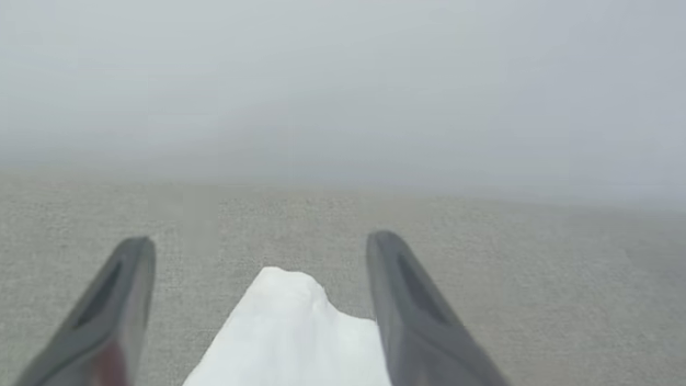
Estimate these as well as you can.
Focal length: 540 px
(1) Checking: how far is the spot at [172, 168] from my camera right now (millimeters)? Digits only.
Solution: 572
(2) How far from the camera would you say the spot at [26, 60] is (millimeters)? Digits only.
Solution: 475
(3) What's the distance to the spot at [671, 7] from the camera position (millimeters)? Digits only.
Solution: 579
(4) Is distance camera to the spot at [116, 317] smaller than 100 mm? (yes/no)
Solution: Yes
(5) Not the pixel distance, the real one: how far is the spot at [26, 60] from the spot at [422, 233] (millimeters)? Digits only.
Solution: 391
